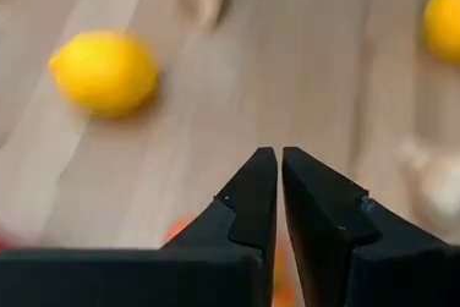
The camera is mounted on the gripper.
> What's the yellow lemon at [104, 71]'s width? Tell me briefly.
Looks like 6.1 cm.
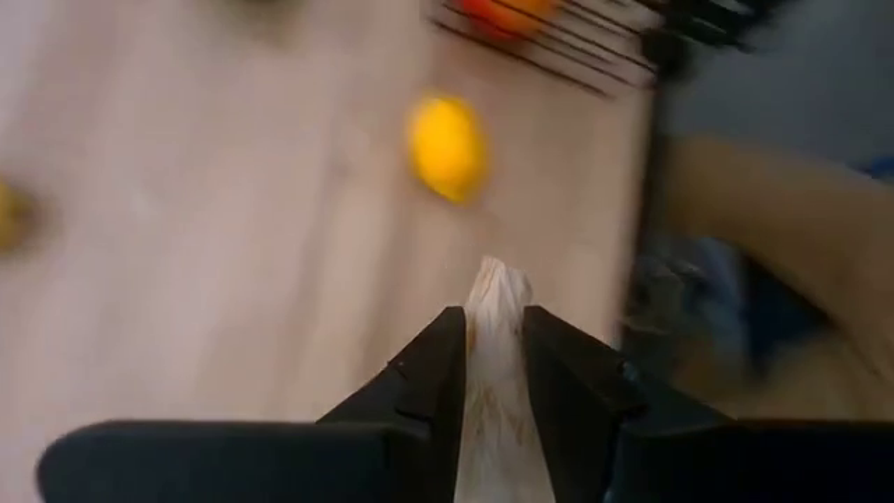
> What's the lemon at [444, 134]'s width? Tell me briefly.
Looks like 4.7 cm.
